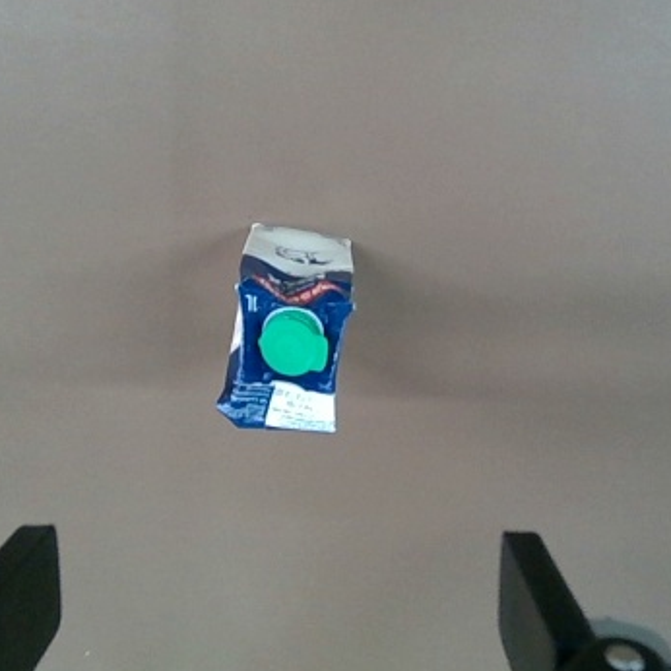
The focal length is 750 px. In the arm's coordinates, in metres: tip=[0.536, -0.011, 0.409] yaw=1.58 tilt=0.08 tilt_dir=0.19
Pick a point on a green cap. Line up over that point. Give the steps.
Green cap: pixel (289, 342)
Where the gripper would land: (304, 301)
Offset right in the picture: about -0.007 m
Offset up in the picture: about -0.016 m
Picture right, in the arm's axes = (cos(yaw), sin(yaw)) = (cos(1.58), sin(1.58)) = (-0.009, 1.000)
Picture up, in the arm's axes = (-sin(yaw), cos(yaw)) = (-1.000, -0.009)
Move = offset right * picture right + offset up * picture up = -0.007 * (-0.009, 1.000) + (-0.016) * (-1.000, -0.009) = (0.016, -0.007) m
Target = tip + move = (0.536, -0.011) + (0.016, -0.007) = (0.552, -0.018) m
Distance to move = sqrt(0.016^2 + (-0.007)^2) = 0.017 m
Lined up already (within 0.02 m)? 0.017 < 0.02, so yes
